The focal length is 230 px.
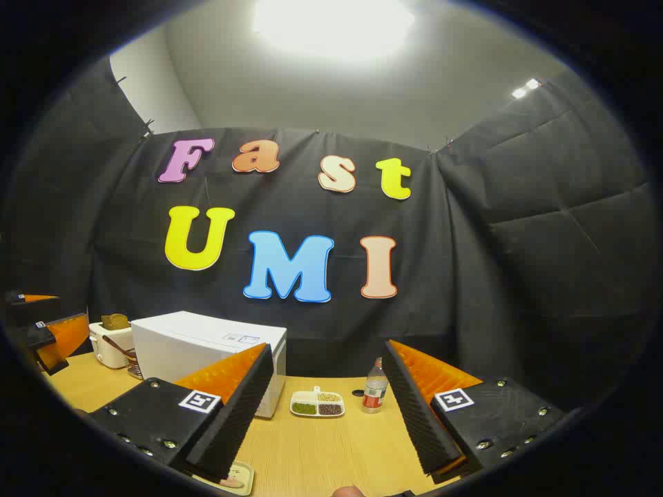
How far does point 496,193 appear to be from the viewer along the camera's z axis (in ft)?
2.28

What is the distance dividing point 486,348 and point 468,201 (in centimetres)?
72.3

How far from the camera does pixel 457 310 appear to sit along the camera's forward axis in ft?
2.63

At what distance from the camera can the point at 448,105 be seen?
1.65 metres

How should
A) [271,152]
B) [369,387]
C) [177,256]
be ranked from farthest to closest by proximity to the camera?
[271,152]
[177,256]
[369,387]

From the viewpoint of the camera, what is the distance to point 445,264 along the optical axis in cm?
92.1

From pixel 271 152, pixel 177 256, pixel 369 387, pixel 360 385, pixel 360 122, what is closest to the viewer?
pixel 369 387

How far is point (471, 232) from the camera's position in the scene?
850 millimetres

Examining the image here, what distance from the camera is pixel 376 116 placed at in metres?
2.01

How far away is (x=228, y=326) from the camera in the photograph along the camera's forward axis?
59.1cm

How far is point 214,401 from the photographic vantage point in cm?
6.2

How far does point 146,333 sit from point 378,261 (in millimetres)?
894

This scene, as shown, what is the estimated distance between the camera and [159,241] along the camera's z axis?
31.76 inches

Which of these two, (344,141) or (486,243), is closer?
(486,243)

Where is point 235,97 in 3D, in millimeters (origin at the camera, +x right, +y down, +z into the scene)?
(-1052, -1917, 1756)

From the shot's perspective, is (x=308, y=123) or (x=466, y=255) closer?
(x=466, y=255)

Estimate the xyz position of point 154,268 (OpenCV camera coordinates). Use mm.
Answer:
(-812, 101, 780)

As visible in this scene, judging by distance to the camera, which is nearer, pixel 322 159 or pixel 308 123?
pixel 322 159

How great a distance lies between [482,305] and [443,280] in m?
0.23

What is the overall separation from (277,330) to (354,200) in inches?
28.02

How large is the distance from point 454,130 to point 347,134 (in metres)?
1.77

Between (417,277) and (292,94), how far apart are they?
7.570 feet

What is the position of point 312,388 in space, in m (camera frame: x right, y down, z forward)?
(-0.061, 0.538, 0.614)
